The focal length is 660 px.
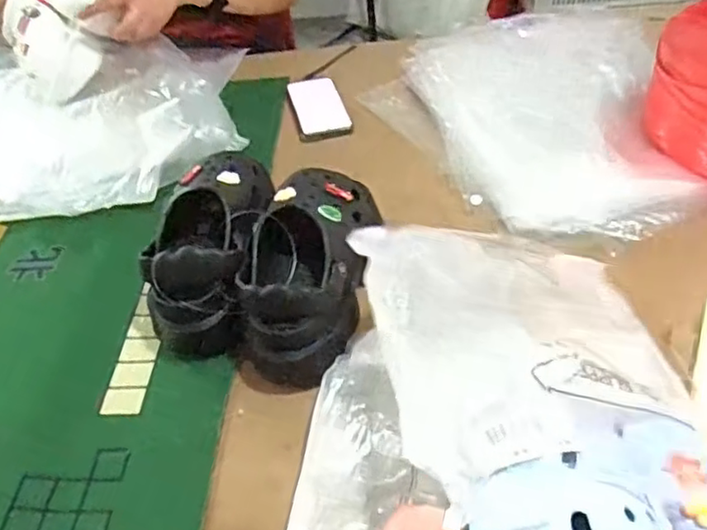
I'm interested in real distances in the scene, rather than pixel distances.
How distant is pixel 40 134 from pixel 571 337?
738 mm

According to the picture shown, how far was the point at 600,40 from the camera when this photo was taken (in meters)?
0.918

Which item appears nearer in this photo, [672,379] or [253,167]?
[672,379]

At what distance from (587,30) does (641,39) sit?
0.241ft

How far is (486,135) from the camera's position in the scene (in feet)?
2.580

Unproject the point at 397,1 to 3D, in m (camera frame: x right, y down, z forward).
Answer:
(0.140, -0.835, 2.076)

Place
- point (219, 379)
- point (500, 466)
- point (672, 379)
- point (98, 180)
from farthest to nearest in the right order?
point (98, 180) > point (219, 379) > point (672, 379) > point (500, 466)

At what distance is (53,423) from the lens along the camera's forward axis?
0.606 metres

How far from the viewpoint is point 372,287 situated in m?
0.533

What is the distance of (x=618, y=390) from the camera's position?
0.428 metres

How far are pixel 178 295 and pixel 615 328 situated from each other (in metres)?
0.393

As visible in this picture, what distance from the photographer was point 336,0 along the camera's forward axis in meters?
2.279

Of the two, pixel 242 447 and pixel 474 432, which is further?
pixel 242 447

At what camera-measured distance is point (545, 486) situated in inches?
13.61

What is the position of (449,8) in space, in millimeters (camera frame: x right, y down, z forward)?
(305, -812, 2077)

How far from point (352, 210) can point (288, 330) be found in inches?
6.60

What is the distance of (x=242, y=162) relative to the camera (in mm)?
743

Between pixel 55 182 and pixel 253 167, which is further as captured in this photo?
pixel 55 182

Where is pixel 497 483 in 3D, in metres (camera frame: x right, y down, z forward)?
(0.078, 0.119, 0.356)

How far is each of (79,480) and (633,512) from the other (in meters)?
0.445

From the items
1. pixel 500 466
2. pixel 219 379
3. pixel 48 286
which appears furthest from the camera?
pixel 48 286

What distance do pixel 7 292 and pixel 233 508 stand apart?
376 millimetres

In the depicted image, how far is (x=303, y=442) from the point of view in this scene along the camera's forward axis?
55.5 centimetres
